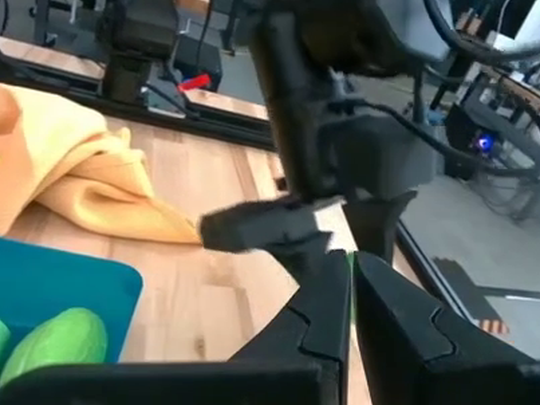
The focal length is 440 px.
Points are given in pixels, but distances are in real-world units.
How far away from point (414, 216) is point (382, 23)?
254.7 centimetres

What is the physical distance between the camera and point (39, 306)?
0.309m

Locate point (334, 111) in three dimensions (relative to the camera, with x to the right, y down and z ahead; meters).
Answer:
(0.040, -0.056, 0.267)

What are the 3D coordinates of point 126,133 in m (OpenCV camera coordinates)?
(-0.160, -0.079, 0.513)

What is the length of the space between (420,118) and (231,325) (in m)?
0.234

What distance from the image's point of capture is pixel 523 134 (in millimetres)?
3113

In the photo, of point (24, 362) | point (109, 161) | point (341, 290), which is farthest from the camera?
point (109, 161)

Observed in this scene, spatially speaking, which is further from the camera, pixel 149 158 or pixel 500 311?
pixel 500 311

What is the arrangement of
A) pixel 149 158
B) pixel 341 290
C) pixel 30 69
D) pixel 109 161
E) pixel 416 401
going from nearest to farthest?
1. pixel 416 401
2. pixel 341 290
3. pixel 109 161
4. pixel 149 158
5. pixel 30 69

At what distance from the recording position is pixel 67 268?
29.8cm

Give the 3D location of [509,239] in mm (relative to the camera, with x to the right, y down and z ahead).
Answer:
(1622, 251, 2787)

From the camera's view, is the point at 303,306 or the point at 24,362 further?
the point at 24,362

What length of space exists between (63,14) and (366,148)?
319.0cm

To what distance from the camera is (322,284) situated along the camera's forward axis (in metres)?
0.084

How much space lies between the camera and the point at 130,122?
1.991 feet

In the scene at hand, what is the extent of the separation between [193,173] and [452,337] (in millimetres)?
510

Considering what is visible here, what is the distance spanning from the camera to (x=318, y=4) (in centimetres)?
23.2

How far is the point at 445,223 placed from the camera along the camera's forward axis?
267.3 cm

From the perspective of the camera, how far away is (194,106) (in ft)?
2.221

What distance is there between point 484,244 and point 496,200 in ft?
2.957

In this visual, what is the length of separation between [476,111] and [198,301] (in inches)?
136.78

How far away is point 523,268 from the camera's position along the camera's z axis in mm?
2510
